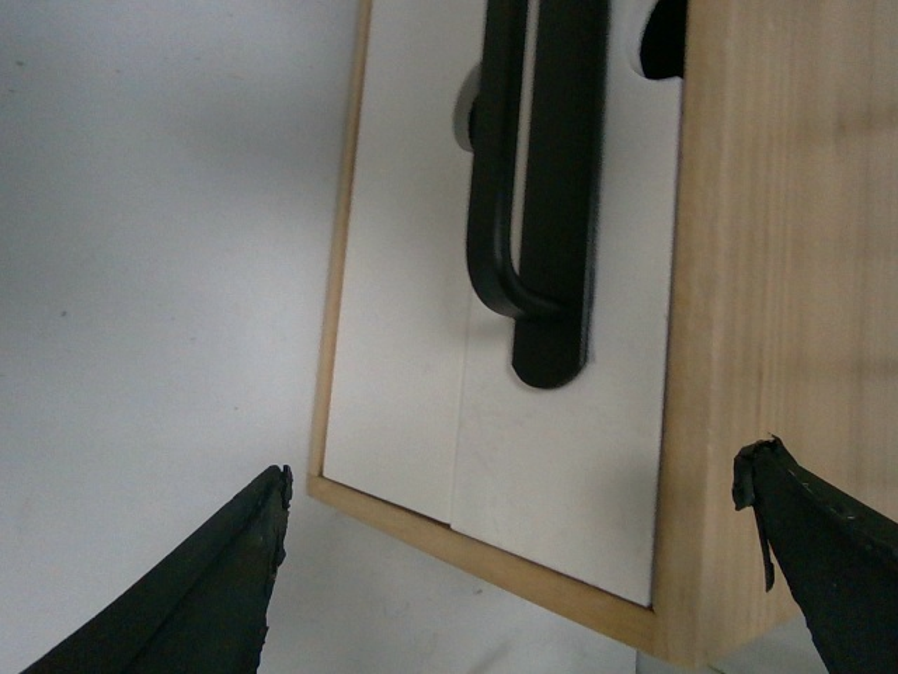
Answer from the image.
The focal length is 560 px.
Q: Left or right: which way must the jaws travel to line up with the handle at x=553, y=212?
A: right
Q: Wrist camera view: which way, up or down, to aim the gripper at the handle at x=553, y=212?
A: up
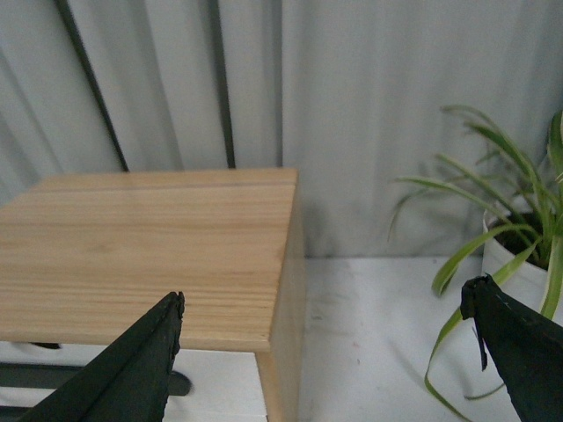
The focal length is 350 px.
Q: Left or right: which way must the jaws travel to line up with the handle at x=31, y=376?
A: left
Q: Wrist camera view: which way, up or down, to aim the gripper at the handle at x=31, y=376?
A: down
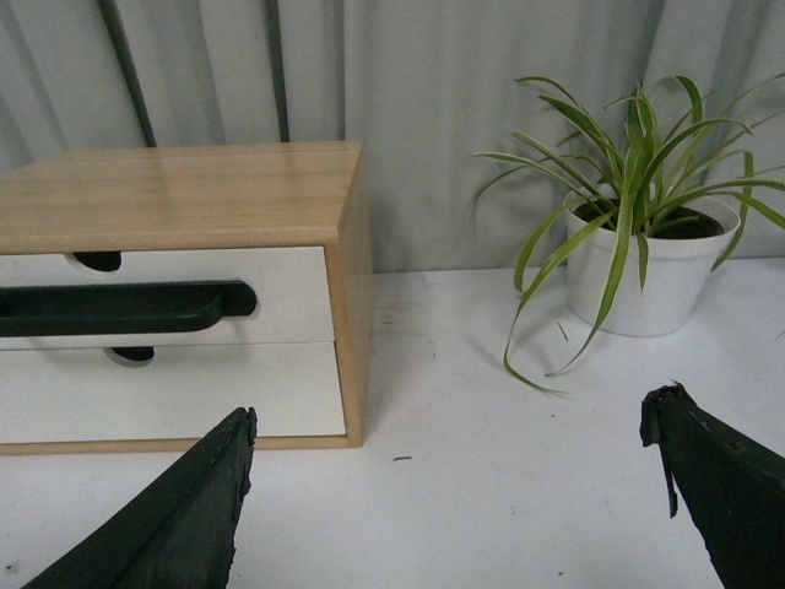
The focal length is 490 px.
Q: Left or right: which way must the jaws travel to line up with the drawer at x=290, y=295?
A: left
